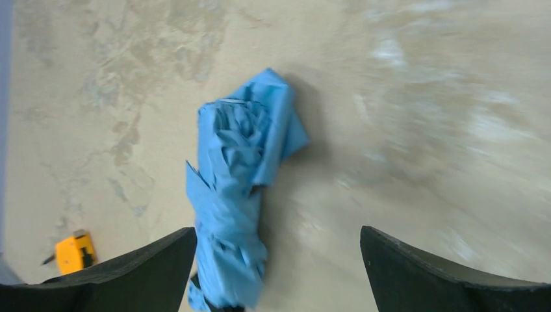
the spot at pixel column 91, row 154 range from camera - 34.8 centimetres.
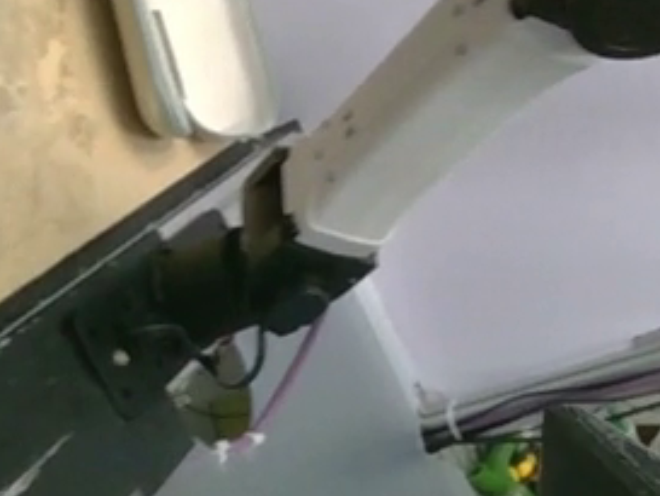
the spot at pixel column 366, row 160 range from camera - 53.7 centimetres.
